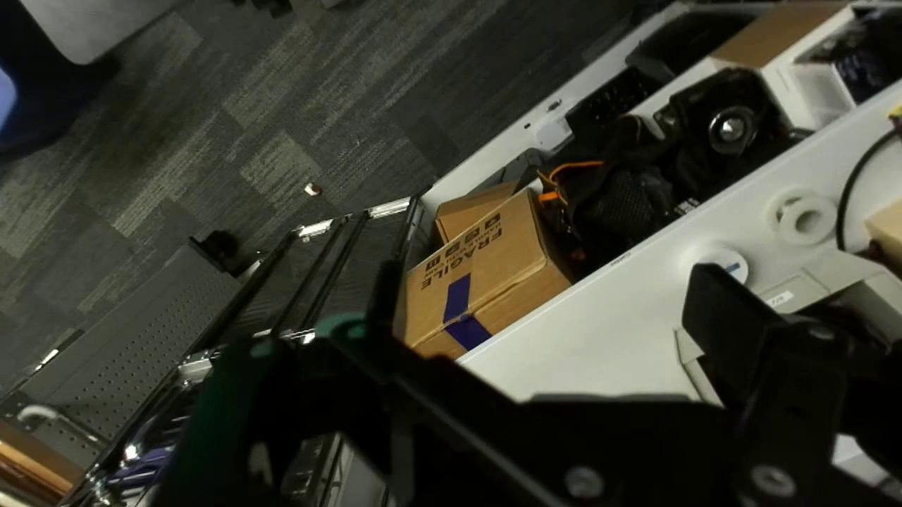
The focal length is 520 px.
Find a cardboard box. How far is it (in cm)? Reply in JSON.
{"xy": [459, 213], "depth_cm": 116.3}
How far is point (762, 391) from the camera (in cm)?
8.9
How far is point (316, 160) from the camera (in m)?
1.723
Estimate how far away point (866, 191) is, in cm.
54.7
